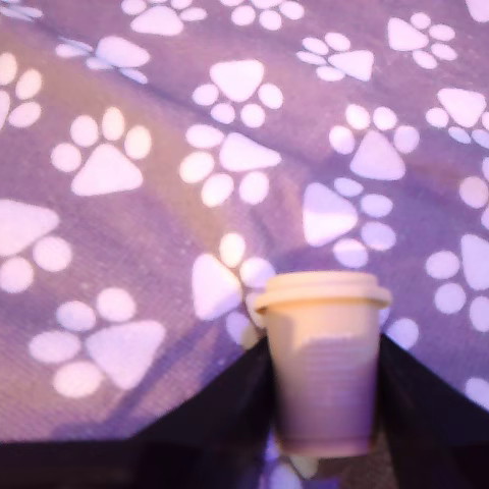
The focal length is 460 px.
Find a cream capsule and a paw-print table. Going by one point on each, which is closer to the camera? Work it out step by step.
Cream capsule: pixel (322, 357), depth ≈ 10.5 cm
Paw-print table: pixel (128, 112), depth ≈ 16.4 cm
Depths: 10.5 < 16.4
Closer to the camera: cream capsule
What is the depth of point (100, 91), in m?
0.17
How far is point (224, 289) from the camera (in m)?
0.14
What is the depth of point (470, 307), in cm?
14.8
